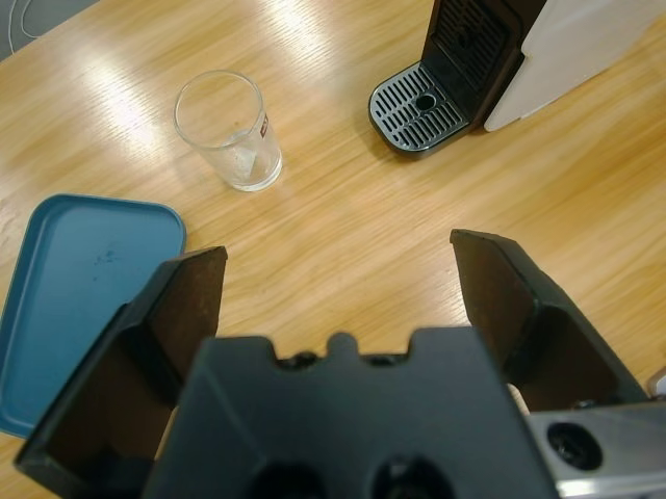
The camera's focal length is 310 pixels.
Prompt: Compared with the drip tray at (414,114), is the blue tray at (91,250) on the right or the left in the picture? Answer in JSON.
Response: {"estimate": "left"}

Prompt: Would the drip tray at (414,114) be too wide to fit between fingers spread 40 mm apart? Answer in JSON.
Response: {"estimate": true}

Prompt: Which way, up or down in the image, would the drip tray at (414,114) have to slide to end up at the blue tray at (91,250)? Answer in JSON.
Response: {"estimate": "down"}

